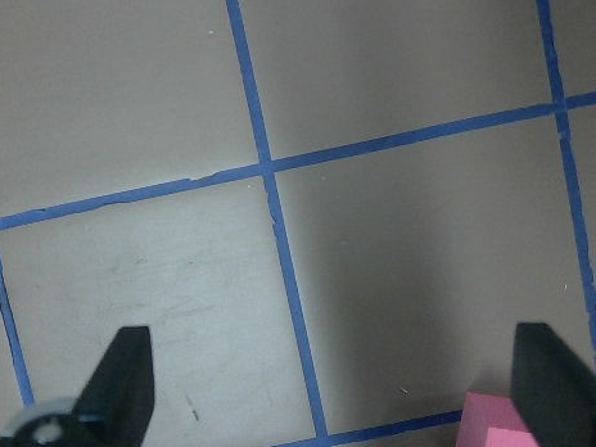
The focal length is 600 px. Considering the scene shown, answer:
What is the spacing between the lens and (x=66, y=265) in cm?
49.9

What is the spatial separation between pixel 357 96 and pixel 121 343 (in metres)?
0.377

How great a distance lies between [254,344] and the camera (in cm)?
50.9

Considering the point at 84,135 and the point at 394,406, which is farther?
the point at 394,406

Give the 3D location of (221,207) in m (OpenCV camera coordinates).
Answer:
(-0.063, -0.013, 0.491)

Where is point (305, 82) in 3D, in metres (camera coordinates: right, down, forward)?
(0.006, -0.113, 0.476)

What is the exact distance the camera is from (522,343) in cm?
14.0

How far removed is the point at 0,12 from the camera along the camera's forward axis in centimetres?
46.9

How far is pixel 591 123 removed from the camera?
479 mm

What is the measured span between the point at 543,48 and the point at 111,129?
13.85 inches

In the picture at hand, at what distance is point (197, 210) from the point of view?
49.2 centimetres

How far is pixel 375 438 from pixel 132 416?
1.404 feet

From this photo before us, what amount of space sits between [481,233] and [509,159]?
0.063 metres

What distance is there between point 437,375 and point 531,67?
0.263 metres

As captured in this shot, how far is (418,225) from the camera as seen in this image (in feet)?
1.616

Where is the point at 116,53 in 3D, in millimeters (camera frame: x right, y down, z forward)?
(-146, -136, 473)

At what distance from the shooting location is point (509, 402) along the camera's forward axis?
19.73 inches

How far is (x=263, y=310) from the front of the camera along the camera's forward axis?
1.654 feet

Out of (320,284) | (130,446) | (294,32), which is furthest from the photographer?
(320,284)

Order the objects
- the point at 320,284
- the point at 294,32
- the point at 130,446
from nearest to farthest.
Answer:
the point at 130,446 < the point at 294,32 < the point at 320,284

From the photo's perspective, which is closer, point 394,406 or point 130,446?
point 130,446

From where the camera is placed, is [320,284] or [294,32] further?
[320,284]

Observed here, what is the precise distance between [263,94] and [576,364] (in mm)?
387
